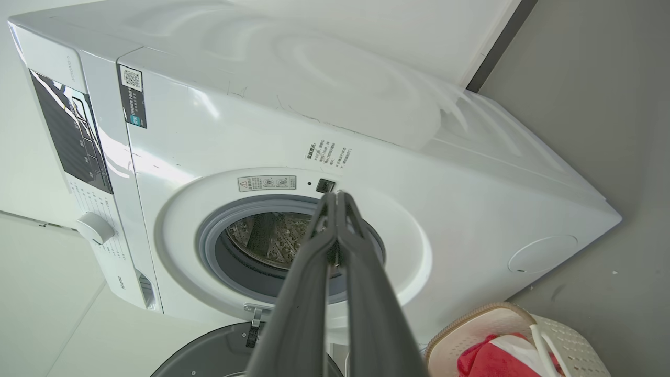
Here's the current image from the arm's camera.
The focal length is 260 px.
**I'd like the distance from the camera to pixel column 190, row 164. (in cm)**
31.3 centimetres

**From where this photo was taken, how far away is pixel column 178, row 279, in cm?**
50.2 centimetres

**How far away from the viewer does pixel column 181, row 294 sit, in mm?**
531 millimetres

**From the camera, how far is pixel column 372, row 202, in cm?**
37.3 centimetres

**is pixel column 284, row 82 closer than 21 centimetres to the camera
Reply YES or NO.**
NO

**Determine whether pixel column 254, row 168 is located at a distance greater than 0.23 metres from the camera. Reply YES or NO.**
YES

